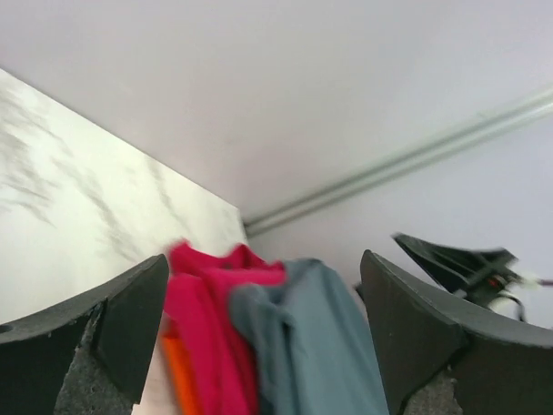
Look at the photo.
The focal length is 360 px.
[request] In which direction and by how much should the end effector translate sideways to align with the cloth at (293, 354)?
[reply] 0.7in right
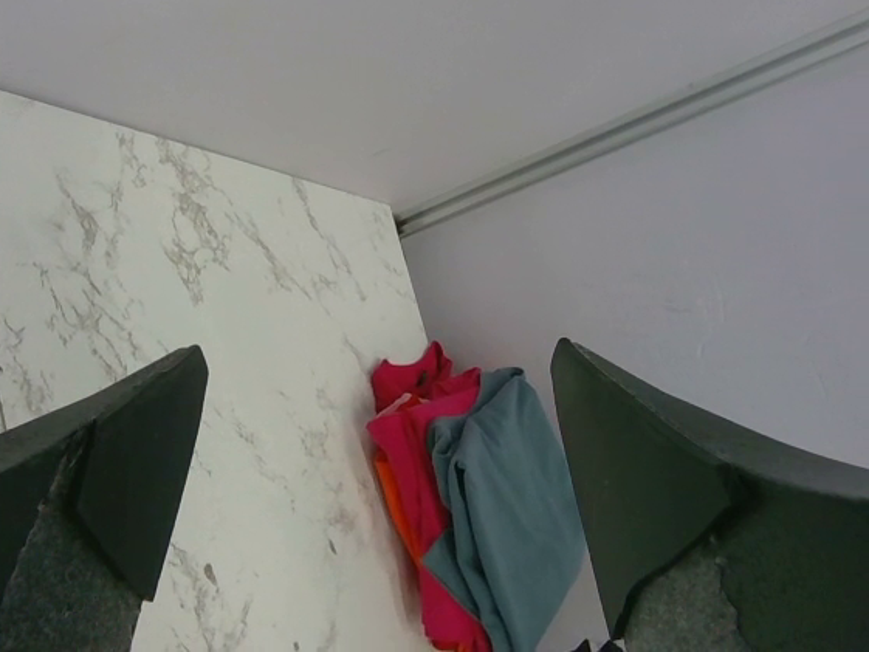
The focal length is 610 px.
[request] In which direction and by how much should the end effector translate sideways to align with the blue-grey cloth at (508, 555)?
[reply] 4.3in right
